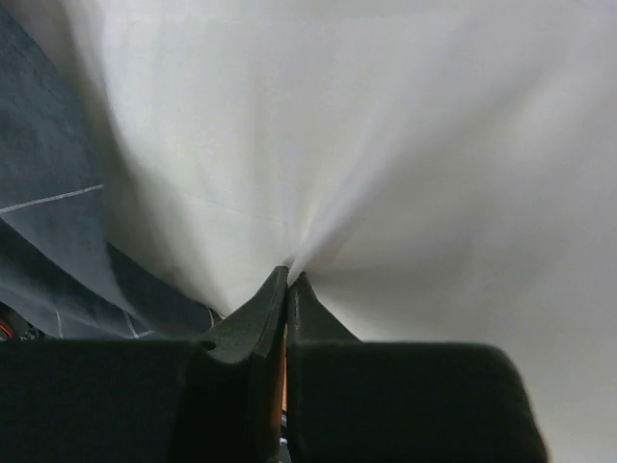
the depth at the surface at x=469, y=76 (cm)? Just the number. 11.1
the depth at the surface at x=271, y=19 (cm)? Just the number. 12.5
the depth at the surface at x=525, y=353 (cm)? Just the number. 13.8
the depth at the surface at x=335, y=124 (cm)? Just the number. 13.4
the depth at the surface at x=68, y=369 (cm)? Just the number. 3.2
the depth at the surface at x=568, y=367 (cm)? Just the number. 13.2
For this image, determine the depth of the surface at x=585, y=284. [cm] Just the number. 12.0
